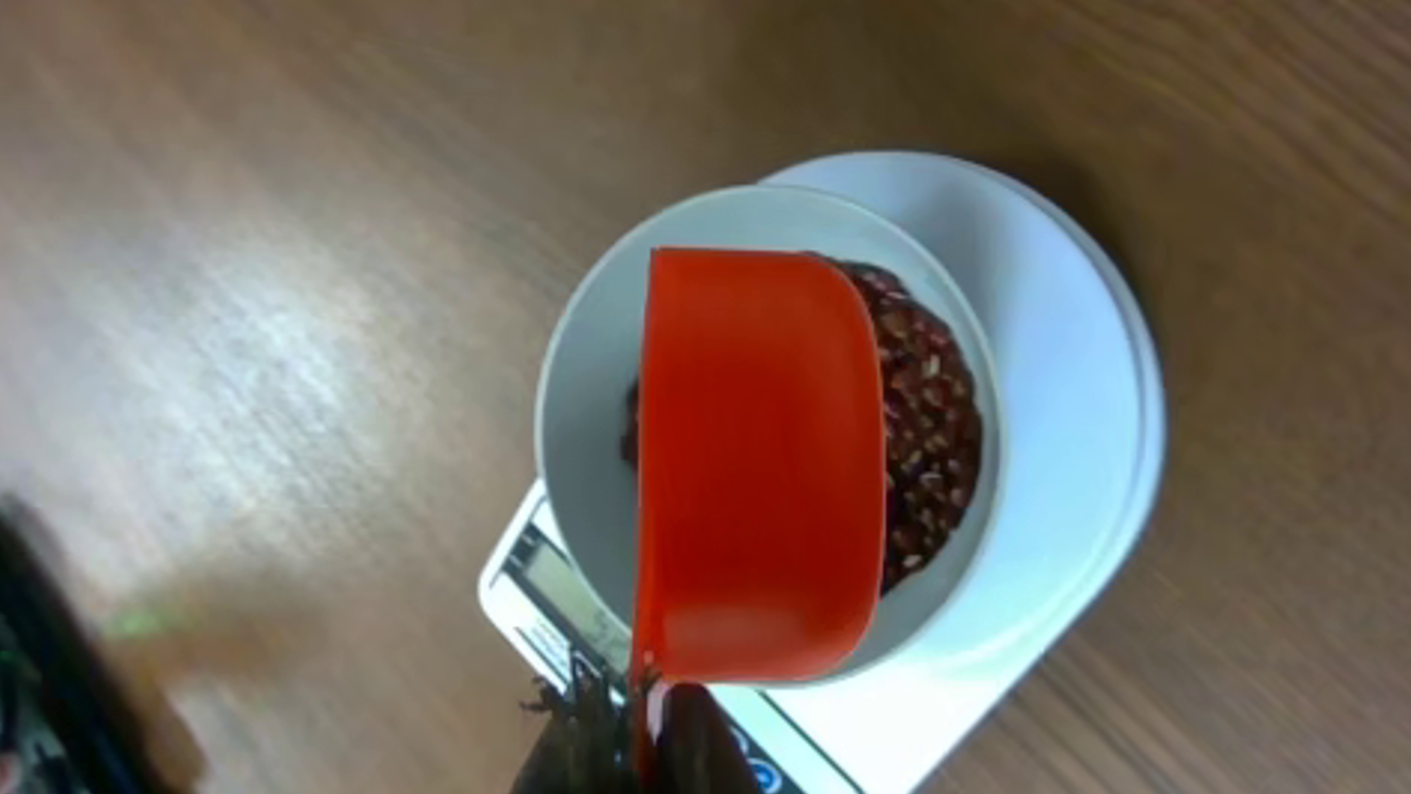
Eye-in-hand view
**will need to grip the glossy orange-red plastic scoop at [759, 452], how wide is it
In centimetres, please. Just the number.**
2.7

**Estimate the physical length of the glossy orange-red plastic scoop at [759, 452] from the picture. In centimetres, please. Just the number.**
5.0

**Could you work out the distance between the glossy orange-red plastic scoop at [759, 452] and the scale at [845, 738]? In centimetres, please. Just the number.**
20.8

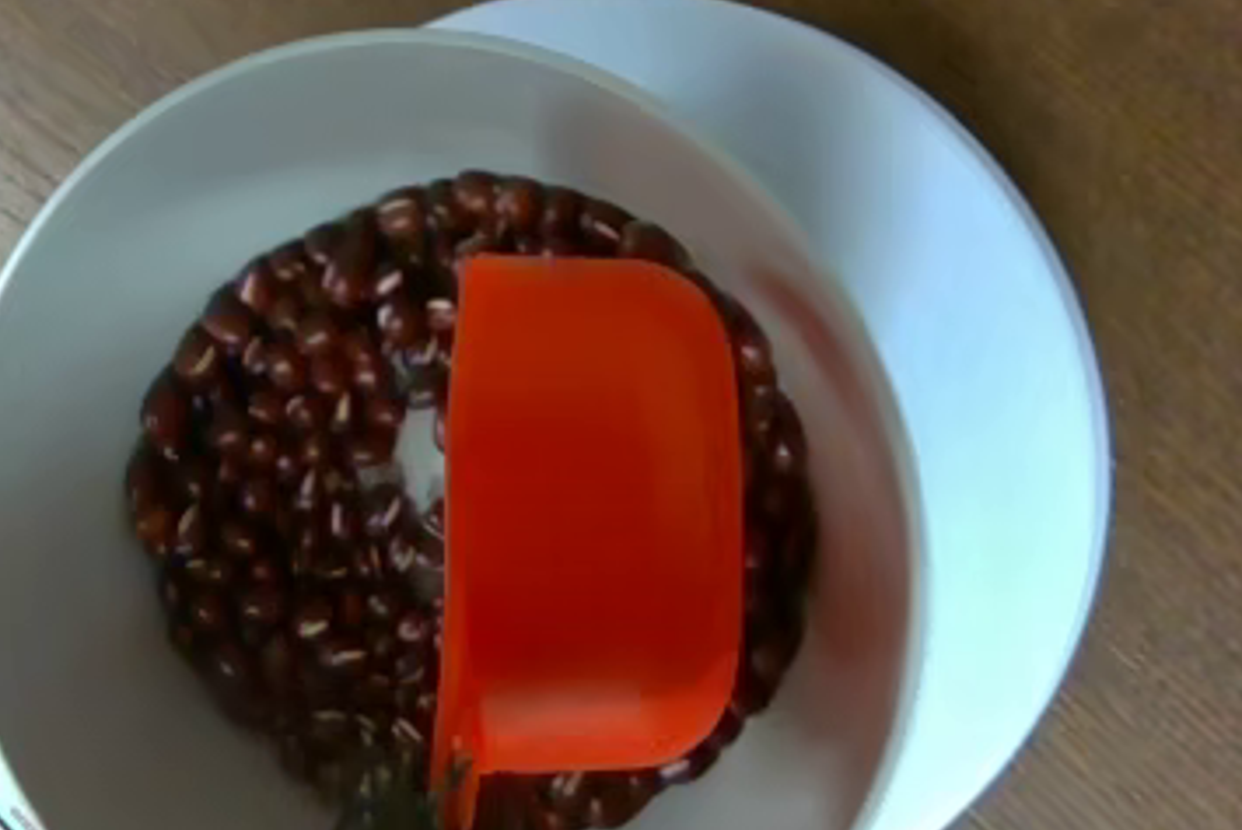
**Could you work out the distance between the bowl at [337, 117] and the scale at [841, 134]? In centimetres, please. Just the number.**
6.8

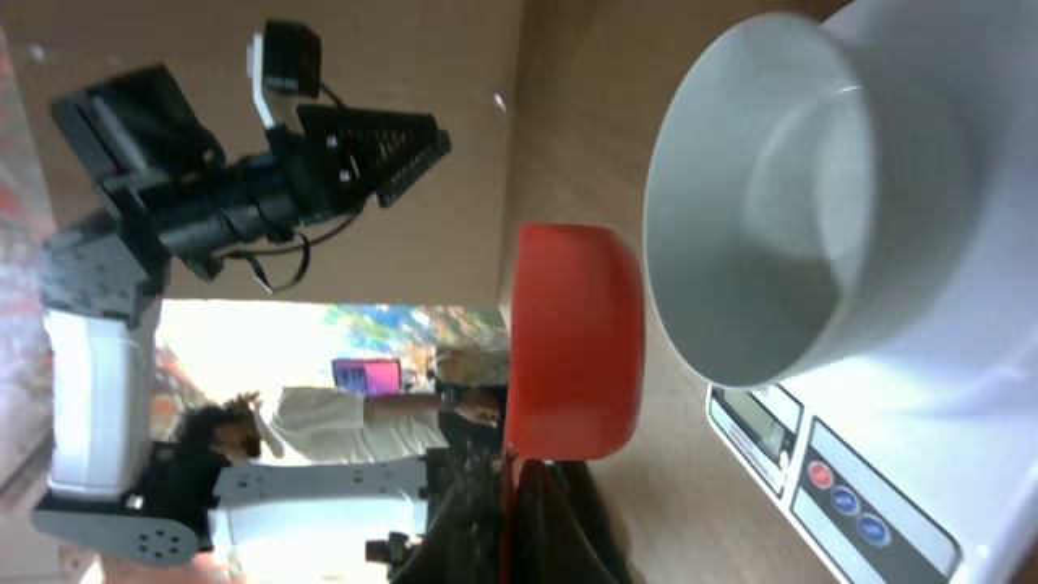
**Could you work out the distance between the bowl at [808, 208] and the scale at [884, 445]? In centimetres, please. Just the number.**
9.0

